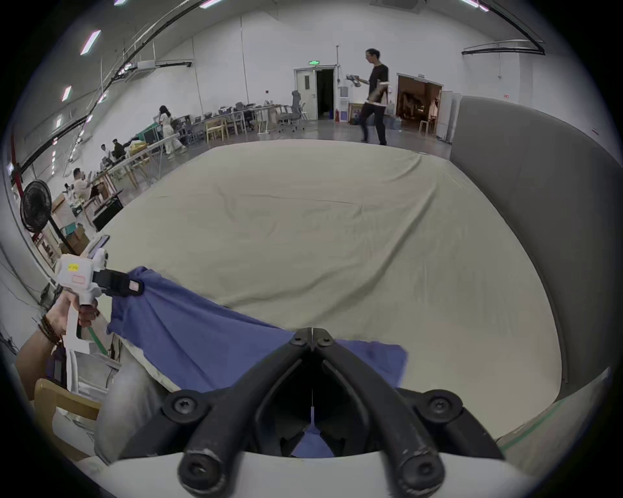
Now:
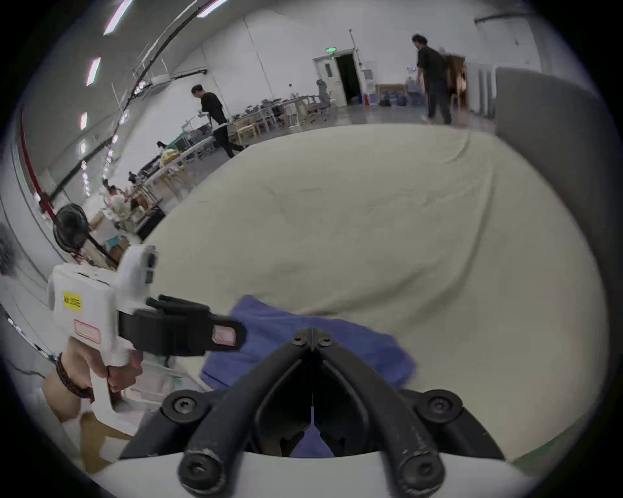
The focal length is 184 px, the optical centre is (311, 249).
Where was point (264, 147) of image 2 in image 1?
[227, 151]
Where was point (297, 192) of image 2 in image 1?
[245, 197]
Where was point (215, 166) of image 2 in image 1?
[179, 162]
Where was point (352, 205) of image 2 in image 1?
[291, 212]
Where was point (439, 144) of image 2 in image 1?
[388, 164]
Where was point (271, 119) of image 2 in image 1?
[241, 123]
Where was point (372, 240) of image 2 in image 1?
[301, 242]
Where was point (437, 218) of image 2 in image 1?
[365, 227]
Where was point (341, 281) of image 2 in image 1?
[269, 275]
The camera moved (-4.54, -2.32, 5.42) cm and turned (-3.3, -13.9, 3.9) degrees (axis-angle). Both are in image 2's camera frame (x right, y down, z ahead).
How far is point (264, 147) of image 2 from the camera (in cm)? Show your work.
Same point in image 1: (227, 151)
Lens distortion: too large to triangulate
Estimated depth ≈ 120.8 cm
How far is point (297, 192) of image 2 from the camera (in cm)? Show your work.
Same point in image 1: (245, 197)
Lens distortion: small
With the camera's turn undone = (245, 197) rotated by (3.3, 13.9, -3.9) degrees = (288, 192)
Parallax in x = 288 - 297 = -9 px, too small to triangulate
Estimated depth ≈ 57.4 cm
